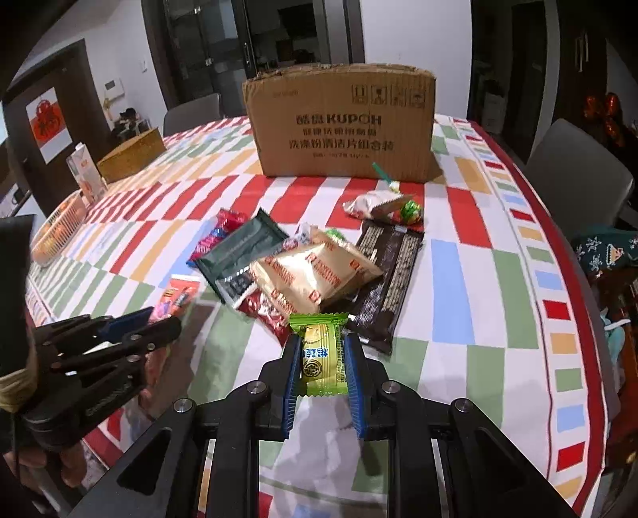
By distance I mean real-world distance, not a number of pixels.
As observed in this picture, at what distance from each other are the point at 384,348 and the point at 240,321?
11.8cm

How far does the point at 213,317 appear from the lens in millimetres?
201

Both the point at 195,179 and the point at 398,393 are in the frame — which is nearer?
the point at 398,393

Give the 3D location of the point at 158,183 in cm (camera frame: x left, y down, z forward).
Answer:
(35.9, -20.0, 42.5)

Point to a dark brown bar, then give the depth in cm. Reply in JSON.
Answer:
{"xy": [389, 279], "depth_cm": 18.7}

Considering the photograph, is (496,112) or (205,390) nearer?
(205,390)

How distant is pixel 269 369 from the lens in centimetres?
8.6

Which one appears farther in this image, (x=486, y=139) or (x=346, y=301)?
(x=486, y=139)

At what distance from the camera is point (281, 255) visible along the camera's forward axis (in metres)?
0.17

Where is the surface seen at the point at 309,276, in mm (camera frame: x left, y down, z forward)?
(8, 1, 156)

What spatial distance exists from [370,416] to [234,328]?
15.6 centimetres

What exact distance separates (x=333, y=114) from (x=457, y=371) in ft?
0.95

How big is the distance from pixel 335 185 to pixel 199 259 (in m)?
0.19

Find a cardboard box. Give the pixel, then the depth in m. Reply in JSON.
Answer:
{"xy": [343, 128], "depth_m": 0.258}

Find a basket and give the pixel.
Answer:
(56, 235)

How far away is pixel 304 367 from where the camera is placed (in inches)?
4.09

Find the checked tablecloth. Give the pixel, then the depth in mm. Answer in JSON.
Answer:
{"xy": [451, 287], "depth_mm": 195}

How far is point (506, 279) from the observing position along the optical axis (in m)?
0.19

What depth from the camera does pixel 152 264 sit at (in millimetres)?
257

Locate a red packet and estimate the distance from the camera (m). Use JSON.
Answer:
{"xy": [267, 311], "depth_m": 0.178}

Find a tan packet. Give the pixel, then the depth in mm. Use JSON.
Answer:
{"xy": [319, 275], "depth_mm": 155}

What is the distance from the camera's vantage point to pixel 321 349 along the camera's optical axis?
0.354 feet

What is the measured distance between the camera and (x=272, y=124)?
26.9cm
